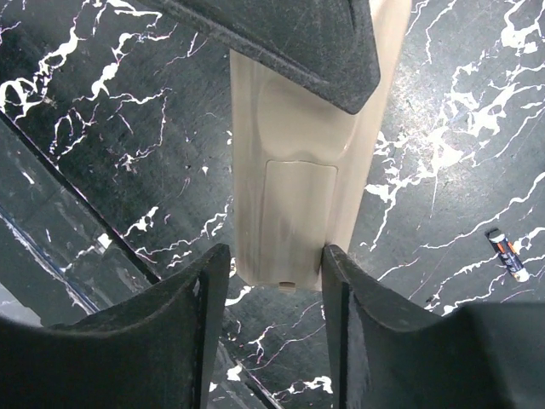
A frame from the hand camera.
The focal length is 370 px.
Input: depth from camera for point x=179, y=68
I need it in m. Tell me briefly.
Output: Its depth is about 0.266 metres.
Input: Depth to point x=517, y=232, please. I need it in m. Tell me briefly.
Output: It's about 0.258 metres away.
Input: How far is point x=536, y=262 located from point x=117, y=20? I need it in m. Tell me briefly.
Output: roughly 0.349 metres
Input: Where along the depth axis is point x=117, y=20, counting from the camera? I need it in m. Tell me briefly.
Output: About 0.263 metres.
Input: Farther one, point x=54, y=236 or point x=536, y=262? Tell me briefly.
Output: Probably point x=54, y=236.
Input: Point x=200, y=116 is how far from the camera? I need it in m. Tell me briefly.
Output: About 0.273 metres from the camera.
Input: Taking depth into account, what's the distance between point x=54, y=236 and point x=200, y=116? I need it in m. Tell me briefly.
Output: Estimated: 0.171 metres.
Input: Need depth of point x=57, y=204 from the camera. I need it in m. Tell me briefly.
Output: Close to 0.316 metres.
